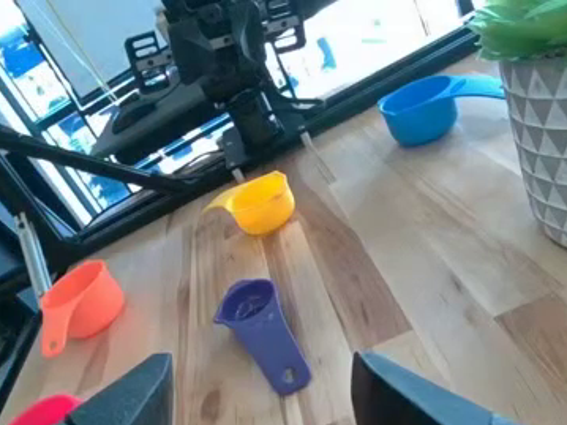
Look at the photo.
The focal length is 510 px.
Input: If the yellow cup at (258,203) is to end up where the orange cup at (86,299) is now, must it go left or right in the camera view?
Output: left
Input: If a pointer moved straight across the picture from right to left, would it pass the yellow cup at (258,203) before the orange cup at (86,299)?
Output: yes
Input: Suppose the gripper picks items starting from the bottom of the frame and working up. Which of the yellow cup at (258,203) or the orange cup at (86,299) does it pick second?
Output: the yellow cup
